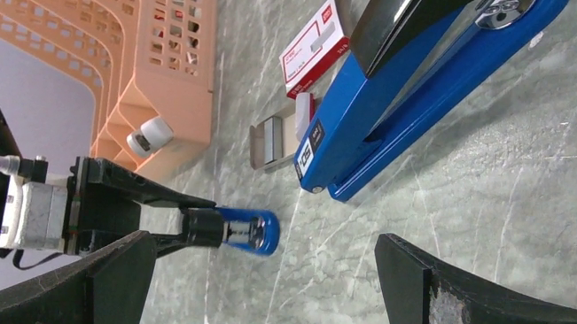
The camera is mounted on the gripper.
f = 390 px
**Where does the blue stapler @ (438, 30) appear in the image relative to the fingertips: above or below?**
Above.

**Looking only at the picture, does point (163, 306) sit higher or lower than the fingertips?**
Lower.

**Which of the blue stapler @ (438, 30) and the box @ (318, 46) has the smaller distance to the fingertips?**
The blue stapler.

